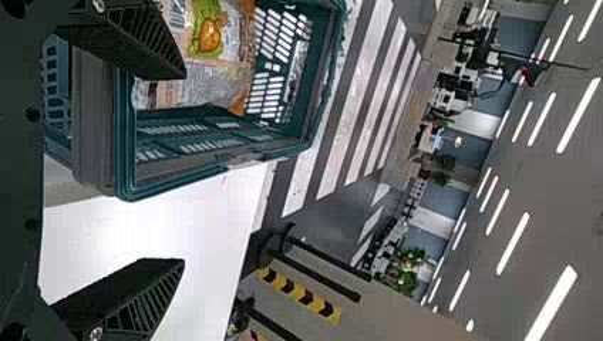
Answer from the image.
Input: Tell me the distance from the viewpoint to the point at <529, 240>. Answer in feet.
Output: Approximately 15.9 feet.
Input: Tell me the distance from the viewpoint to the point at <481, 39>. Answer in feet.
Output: Approximately 25.2 feet.
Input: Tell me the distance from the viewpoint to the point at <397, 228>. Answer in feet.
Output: Approximately 40.6 feet.
